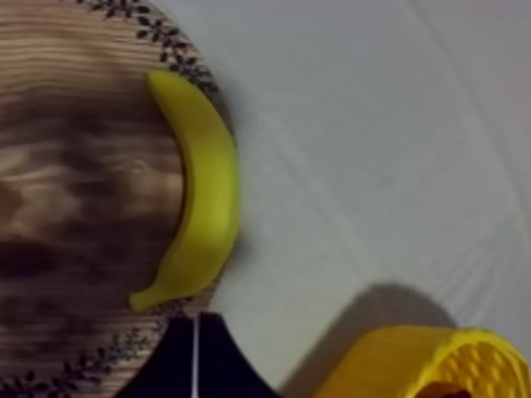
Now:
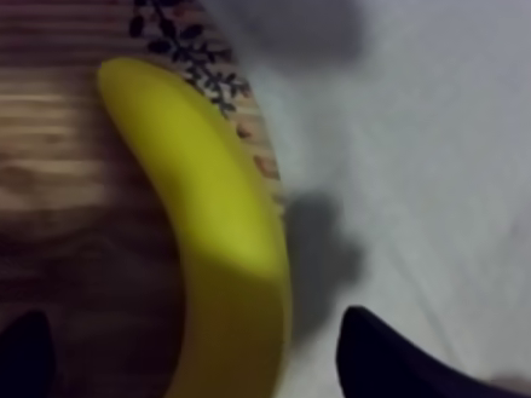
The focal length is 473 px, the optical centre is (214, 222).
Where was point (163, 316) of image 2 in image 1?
[172, 207]
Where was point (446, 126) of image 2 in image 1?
[333, 115]
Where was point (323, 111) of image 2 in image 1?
[258, 105]
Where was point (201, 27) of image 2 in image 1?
[195, 59]
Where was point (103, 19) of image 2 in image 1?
[146, 53]
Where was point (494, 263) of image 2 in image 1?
[375, 200]
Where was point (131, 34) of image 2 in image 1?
[160, 61]
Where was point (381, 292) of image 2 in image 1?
[298, 207]
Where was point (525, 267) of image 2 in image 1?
[401, 207]
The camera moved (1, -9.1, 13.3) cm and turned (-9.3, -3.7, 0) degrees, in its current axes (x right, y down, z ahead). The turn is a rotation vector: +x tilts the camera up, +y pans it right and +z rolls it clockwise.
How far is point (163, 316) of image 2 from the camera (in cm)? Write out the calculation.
In image 1: (172, 207)
Lens distortion: small
With the camera's turn undone = (172, 207) rotated by (9.3, 3.7, 0) degrees = (202, 129)
Parallax in y = 129 - 316 = -187 px
Pixels from centre = 129 - 222 = -93 px
Depth = (focal length × move down - pixels from centre × move ahead) / parallax = (473 × (-9.1) - (-93) × 13.3) / (-187) = (-4304.3 - (-1236.9)) / (-187) = -3067.4 / (-187) = 16.4 cm
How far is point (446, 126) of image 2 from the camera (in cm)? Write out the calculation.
In image 1: (333, 115)
Lens distortion: too large to triangulate
Depth by eye ≈ 18.0 cm
